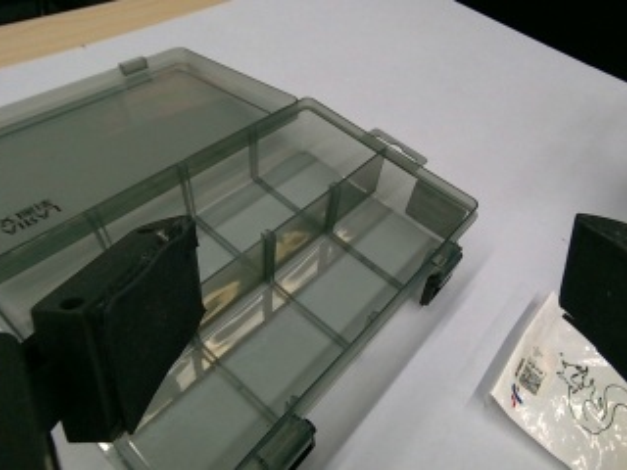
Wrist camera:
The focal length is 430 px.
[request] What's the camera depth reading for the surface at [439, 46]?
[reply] 42.5 centimeters from the camera.
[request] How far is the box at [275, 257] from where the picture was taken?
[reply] Looks like 22.2 centimeters.
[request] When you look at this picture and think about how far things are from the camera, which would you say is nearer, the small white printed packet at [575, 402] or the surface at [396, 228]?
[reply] The small white printed packet at [575, 402] is closer.
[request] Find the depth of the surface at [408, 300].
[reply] Approximately 23.3 centimeters.
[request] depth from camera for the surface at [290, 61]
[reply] The depth is 37.3 centimeters.
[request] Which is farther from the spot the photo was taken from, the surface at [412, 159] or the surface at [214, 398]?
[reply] The surface at [412, 159] is more distant.
